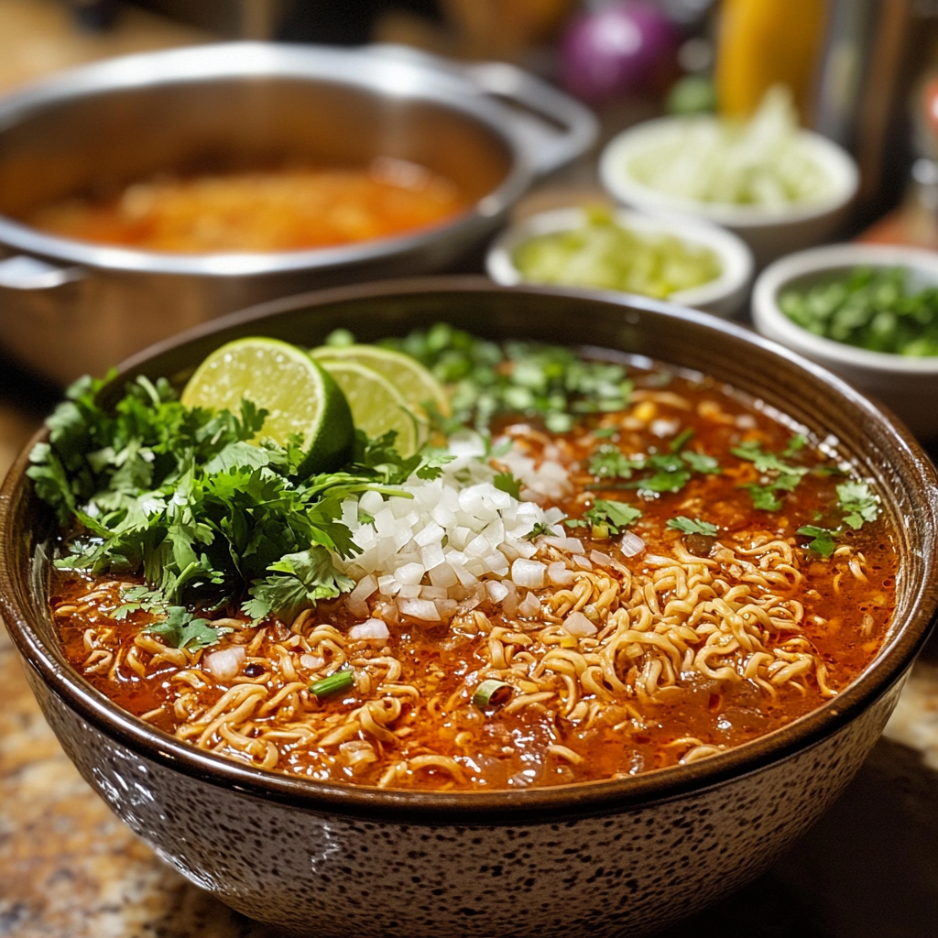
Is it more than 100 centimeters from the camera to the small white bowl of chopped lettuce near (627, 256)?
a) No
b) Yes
a)

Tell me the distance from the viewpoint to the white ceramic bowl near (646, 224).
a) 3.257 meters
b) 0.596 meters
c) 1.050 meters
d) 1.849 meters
b)

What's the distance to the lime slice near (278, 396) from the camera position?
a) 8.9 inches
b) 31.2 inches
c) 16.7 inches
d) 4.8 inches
c)

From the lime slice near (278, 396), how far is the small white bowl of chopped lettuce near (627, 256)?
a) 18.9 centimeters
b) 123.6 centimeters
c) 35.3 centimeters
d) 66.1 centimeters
a)

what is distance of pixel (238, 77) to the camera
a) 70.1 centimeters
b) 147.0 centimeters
a)

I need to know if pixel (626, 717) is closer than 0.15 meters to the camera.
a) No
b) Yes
a)

